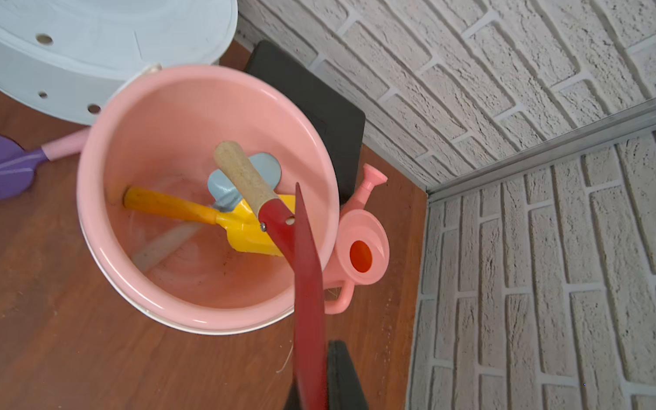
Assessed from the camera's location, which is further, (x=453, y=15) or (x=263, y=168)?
(x=453, y=15)

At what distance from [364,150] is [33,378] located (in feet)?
1.87

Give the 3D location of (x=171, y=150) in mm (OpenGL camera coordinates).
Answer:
(-181, 60, -337)

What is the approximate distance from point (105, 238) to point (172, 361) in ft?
0.71

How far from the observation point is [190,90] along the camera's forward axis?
0.27m

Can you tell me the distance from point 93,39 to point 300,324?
0.37 m

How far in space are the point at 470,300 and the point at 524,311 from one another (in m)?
0.09

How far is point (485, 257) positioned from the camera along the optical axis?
572 mm

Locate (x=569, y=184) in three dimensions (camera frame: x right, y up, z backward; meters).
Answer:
(0.410, 0.033, -0.499)

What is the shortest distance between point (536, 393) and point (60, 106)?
707mm

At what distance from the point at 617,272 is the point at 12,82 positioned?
77.9 centimetres

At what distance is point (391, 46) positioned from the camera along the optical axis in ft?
1.60

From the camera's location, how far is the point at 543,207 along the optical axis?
1.707ft

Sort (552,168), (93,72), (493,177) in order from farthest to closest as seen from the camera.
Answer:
(493,177) > (552,168) > (93,72)

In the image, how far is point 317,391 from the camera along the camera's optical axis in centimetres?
7.2

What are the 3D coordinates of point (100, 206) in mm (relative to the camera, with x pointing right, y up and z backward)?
(-154, 0, -198)

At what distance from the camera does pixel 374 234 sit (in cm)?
42.1

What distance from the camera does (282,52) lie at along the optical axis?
47.8 centimetres

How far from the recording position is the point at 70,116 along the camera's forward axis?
0.35 metres

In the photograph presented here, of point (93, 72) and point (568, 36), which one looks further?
point (568, 36)

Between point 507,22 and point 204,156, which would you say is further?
point 507,22

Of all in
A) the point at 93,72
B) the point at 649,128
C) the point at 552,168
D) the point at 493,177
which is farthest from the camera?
the point at 493,177

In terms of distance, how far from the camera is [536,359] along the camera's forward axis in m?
0.44
